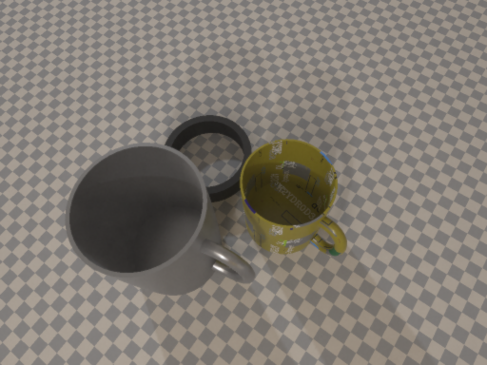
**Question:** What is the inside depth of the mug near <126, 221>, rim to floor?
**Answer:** 11.9 centimeters.

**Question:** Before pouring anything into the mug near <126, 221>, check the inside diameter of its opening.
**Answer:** 8.8 centimeters.

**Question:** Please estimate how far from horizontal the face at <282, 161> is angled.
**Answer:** 90 deg.

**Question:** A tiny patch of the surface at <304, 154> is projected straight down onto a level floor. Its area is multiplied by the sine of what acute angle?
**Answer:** 0 deg.

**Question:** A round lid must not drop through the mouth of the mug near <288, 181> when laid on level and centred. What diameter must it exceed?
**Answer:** 7.1 centimeters.

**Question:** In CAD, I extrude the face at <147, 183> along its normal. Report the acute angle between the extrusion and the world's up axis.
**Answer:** 89 deg.

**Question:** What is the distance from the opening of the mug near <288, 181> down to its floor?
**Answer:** 8.1 centimeters.

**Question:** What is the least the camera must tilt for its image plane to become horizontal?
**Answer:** 24 deg.

